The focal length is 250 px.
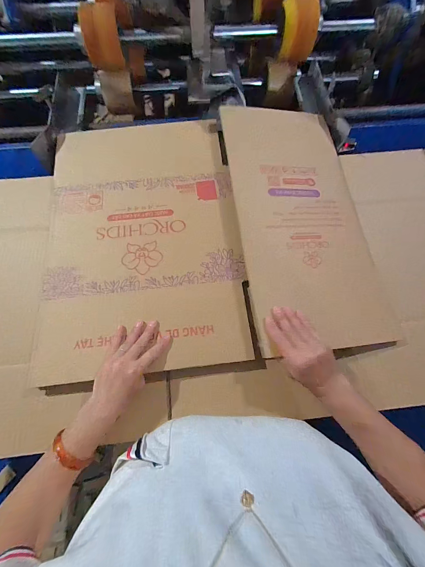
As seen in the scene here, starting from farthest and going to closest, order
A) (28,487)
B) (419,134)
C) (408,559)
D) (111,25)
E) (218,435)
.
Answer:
(419,134)
(111,25)
(28,487)
(218,435)
(408,559)

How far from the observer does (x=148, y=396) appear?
0.422 meters

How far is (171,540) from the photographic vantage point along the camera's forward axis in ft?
0.662

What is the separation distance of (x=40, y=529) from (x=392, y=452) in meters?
0.454

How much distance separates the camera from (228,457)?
0.263 metres

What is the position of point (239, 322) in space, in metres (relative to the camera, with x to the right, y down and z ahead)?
(0.047, 0.066, 0.444)

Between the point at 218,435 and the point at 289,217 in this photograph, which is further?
the point at 289,217

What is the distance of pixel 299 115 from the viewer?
1.864ft

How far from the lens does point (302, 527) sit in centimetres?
21.1

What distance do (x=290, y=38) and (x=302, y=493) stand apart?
85.0cm

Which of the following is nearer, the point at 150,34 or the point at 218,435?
the point at 218,435

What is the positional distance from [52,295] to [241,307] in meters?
0.344

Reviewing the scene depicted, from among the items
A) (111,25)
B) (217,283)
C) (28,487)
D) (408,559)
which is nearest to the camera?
(408,559)

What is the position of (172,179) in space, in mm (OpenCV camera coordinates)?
(-86, -225, 534)

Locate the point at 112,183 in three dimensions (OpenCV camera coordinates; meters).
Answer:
(-0.214, -0.216, 0.530)

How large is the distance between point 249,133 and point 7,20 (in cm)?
63.6

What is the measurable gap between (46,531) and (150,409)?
173 mm

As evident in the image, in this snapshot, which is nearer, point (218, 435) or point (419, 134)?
point (218, 435)

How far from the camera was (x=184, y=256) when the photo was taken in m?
0.486

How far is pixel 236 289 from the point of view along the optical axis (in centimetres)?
46.4

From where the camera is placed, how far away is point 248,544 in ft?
0.661

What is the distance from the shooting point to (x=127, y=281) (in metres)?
0.471

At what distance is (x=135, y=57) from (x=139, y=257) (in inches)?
22.15
